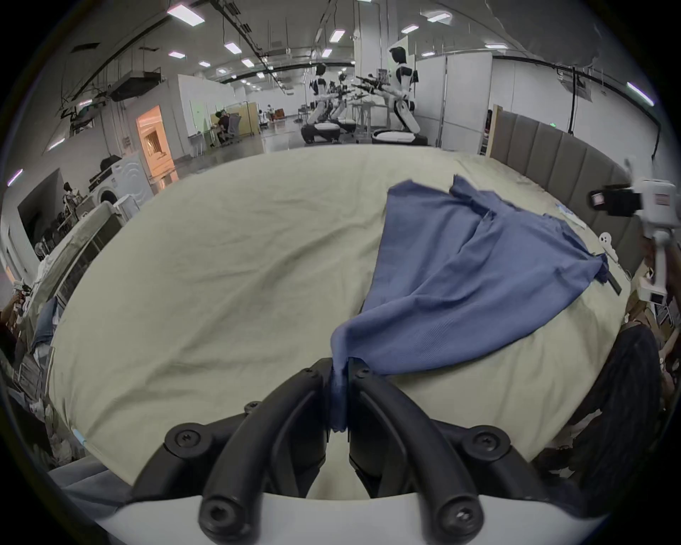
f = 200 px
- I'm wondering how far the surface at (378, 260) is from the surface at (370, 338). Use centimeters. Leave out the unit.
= 11.7
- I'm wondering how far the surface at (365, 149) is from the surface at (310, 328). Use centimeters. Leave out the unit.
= 83.2
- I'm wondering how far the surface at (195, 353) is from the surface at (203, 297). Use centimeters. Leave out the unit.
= 7.8
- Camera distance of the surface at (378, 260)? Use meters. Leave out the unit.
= 0.249
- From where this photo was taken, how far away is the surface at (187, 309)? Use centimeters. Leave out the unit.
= 20.4
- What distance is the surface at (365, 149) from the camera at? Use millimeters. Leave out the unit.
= 760
